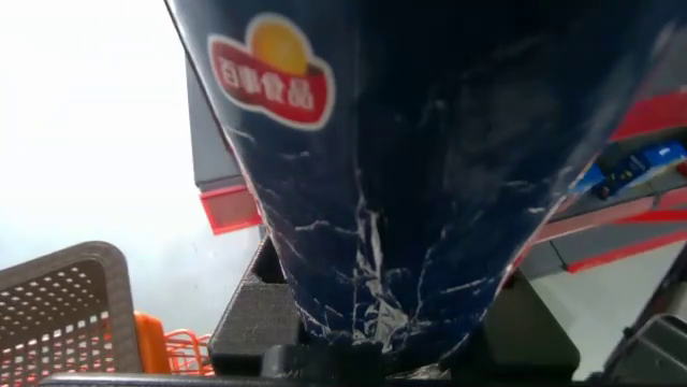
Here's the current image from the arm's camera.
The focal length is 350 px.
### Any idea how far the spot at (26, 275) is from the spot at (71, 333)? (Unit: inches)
3.1 inches

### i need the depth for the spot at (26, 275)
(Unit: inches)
11.8 inches

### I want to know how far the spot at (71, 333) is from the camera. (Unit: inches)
13.5 inches

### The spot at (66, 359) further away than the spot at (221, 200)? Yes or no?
Yes

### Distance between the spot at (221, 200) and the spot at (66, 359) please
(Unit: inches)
9.3 inches

